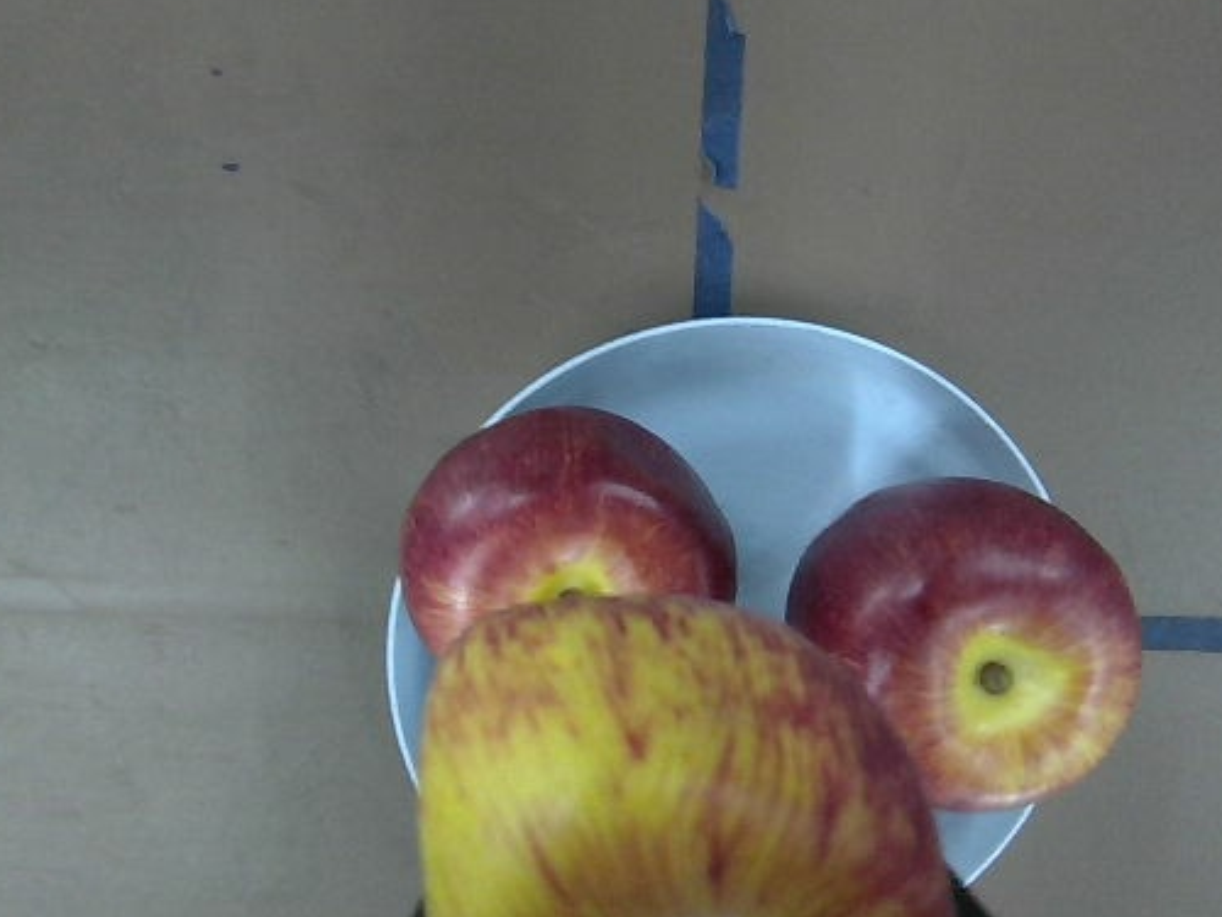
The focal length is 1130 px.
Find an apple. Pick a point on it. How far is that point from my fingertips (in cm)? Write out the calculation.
Where the fingertips would meet: at (685, 886), depth ≈ 16.0 cm
Apple: at (683, 847), depth ≈ 9.9 cm
Ahead = object depth − fingertip depth = 9.9 − 16.0 = -6.1 cm
Right of the fingertips ≈ -0.4 cm
Down from the fingertips ≈ -2.6 cm
Total distance = √(ahead² + right² + down²) = √((-6.1)² + (-0.4)² + (-2.6)²) = 6.6 cm
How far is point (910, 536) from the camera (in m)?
0.25
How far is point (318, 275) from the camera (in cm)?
29.7
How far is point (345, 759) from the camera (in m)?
0.32
